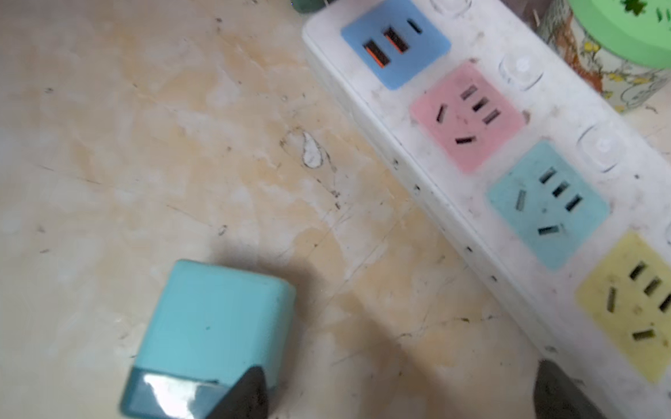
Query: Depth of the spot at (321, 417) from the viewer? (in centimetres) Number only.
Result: 14.8
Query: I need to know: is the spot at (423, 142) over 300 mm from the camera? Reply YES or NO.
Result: NO
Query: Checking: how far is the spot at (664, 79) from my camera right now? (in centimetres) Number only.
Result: 13.4
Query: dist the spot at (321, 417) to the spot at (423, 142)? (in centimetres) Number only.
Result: 10.0
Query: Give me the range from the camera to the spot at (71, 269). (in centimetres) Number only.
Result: 17.1
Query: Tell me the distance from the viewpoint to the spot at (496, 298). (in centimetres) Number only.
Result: 14.5
